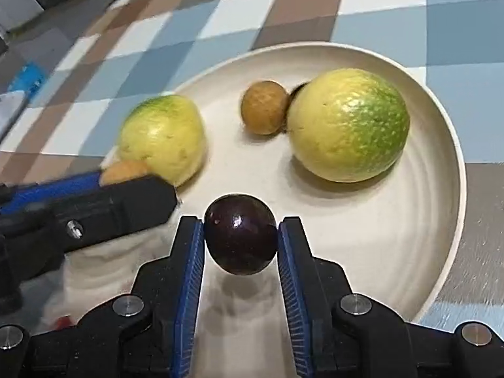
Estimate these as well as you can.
Of the small tan fruit at pixel (265, 102) and the green fruit at pixel (349, 120), which lies nearer to the camera?
A) the green fruit B) the small tan fruit

A) the green fruit

How wide do my fingers need to spread to hold the green fruit at pixel (349, 120)?
A) 5.0 centimetres B) 2.6 centimetres

A) 5.0 centimetres

need distance the green fruit at pixel (349, 120) to the small tan fruit at pixel (265, 102)
A) 3.6 centimetres B) 1.9 centimetres C) 6.7 centimetres D) 1.0 centimetres

C) 6.7 centimetres

what is distance of the plate to the camera
A) 27.3 centimetres B) 15.4 centimetres

B) 15.4 centimetres

